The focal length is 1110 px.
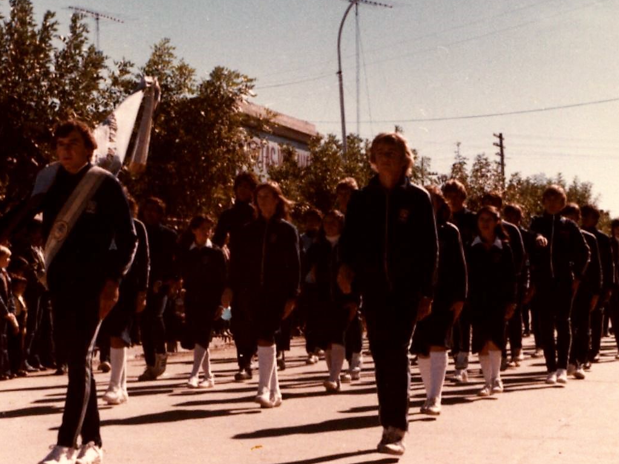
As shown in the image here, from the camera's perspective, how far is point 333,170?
30022mm

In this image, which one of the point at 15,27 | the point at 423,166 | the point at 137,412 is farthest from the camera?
the point at 423,166

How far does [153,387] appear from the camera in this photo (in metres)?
11.2

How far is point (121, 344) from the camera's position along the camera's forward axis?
978 cm

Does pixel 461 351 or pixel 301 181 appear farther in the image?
pixel 301 181

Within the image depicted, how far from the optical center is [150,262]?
11694 mm

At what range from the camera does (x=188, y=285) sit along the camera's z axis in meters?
12.2

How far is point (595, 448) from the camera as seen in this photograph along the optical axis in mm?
7402

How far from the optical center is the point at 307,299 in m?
13.1

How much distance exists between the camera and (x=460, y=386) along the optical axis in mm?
11884

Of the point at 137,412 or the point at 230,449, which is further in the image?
the point at 137,412

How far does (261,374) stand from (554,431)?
8.55 feet

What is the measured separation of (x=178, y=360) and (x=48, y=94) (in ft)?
14.2

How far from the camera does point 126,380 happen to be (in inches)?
459

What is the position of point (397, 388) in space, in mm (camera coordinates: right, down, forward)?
(546, 978, 6999)

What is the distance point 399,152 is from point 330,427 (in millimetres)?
2285

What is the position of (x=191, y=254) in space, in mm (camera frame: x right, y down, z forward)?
(-1298, 253, 12220)

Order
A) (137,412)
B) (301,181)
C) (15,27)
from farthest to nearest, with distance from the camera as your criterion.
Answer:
(301,181)
(15,27)
(137,412)

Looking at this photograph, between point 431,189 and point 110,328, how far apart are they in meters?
3.05

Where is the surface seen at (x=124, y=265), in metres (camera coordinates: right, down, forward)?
(-1.06, 0.19, 6.36)

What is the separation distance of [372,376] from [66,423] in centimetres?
712

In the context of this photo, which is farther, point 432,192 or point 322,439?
point 432,192

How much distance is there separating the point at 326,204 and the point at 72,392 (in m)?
23.8
